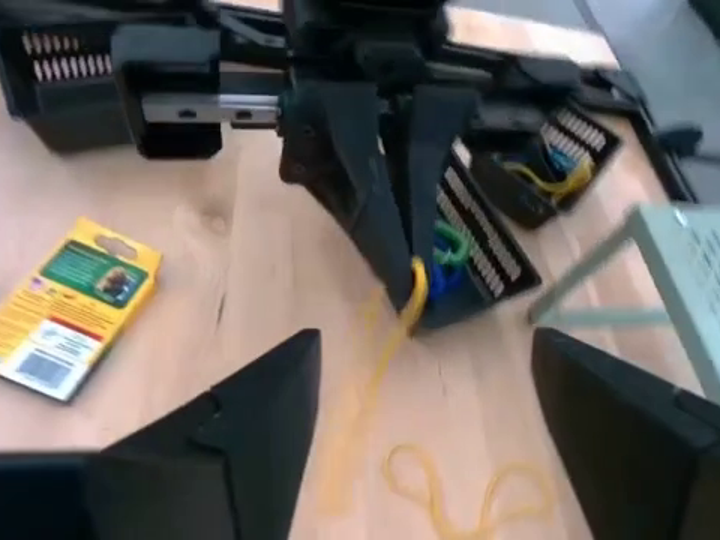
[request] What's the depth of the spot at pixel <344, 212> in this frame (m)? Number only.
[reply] 0.193
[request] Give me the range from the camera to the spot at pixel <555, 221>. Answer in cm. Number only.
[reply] 48.1
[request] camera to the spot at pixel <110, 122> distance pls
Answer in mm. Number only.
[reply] 390
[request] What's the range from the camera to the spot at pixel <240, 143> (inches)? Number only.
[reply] 17.8
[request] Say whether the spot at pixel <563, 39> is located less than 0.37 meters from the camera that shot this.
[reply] nope
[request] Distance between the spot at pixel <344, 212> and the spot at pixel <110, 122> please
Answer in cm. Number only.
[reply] 28.9
